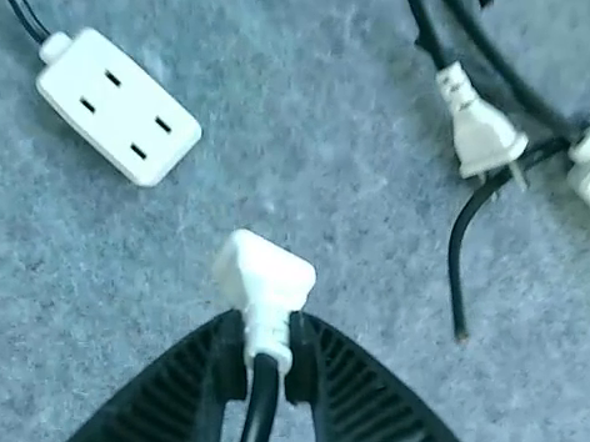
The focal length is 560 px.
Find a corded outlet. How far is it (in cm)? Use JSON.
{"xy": [119, 108], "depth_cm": 18.4}
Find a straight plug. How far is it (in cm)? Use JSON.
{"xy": [480, 132], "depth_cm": 20.1}
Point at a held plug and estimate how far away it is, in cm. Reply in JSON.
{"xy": [263, 274], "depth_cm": 12.9}
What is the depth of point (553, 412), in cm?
22.8
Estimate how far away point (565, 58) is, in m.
0.219
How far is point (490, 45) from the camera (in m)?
0.207
